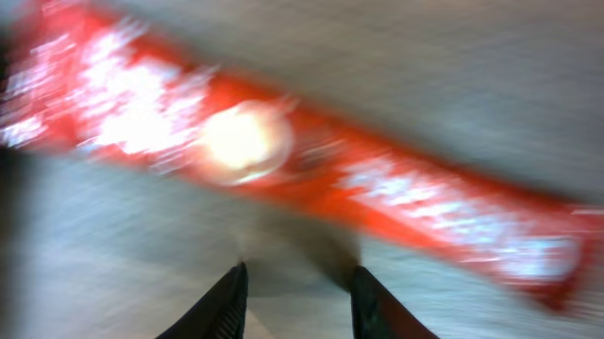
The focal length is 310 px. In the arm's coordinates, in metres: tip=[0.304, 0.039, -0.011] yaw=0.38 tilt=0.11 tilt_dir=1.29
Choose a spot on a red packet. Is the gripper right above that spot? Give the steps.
Red packet: at (114, 100)
Spot straight below the gripper: (298, 276)
Offset right in the image: about -0.046 m
Offset up in the image: about 0.056 m
Image right, in the arm's axes = (cos(yaw), sin(yaw)) = (cos(0.38), sin(0.38)) = (0.929, 0.371)
Image up, in the arm's axes = (-sin(yaw), cos(yaw)) = (-0.371, 0.929)
Move = offset right * image right + offset up * image up = -0.046 * (0.929, 0.371) + 0.056 * (-0.371, 0.929) = (-0.064, 0.035) m
Goal = tip + move = (0.304, 0.039) + (-0.064, 0.035) = (0.240, 0.074) m
Length of the move = sqrt((-0.064)^2 + 0.035^2) = 0.073 m
Lined up (within 0.02 m)? 0.073 >= 0.02, so no
